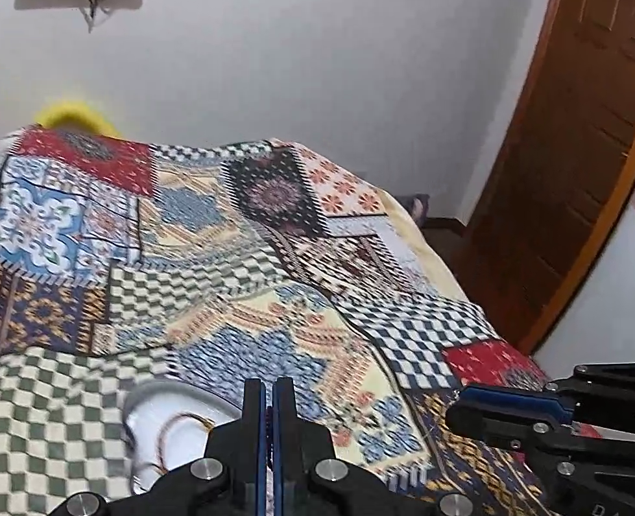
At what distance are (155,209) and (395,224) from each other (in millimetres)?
424

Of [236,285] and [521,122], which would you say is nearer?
[236,285]

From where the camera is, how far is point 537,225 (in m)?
1.835

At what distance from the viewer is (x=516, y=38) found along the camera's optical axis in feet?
5.777

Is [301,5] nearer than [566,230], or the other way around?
[301,5]

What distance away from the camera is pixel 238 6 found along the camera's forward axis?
1139 mm

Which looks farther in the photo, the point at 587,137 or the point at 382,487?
the point at 587,137

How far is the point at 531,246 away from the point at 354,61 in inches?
49.30

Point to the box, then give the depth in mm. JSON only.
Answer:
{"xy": [166, 424], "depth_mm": 243}

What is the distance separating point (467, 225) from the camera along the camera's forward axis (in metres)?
2.331

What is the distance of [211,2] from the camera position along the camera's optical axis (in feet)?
3.572

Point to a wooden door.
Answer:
(587, 87)

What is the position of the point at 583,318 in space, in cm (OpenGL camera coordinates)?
(90.2, -17.9, -111.5)

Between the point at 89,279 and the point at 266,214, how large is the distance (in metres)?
0.342

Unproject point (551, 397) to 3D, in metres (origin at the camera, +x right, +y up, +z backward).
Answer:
(0.115, -0.063, -0.160)

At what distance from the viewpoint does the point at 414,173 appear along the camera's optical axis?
199.3 cm

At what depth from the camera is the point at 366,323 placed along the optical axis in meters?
0.393

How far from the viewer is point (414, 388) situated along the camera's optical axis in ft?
1.067
